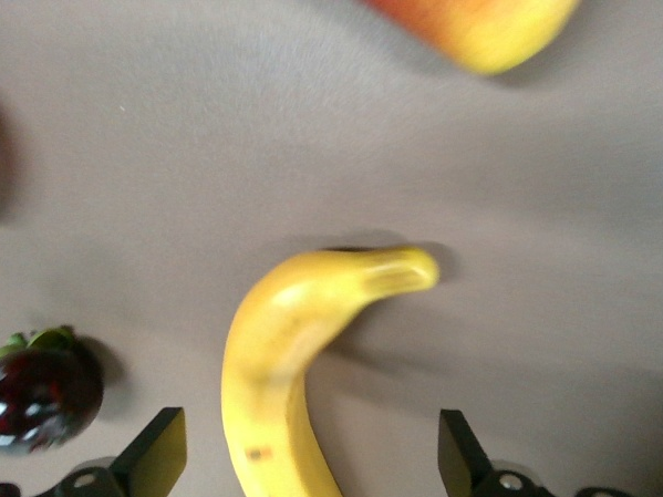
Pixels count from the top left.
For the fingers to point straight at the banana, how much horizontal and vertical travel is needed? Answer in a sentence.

The horizontal and vertical correction to target the banana is 12 mm left and 23 mm up.

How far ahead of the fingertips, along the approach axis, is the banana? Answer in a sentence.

The approach depth from the fingertips to the banana is about 8 mm.

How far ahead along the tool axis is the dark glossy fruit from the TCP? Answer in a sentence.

For the fingertips to be even with the dark glossy fruit, the arm must advance 51 mm.

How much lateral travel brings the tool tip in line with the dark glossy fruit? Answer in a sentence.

The left-right offset of the dark glossy fruit with respect to the end effector is 143 mm left.

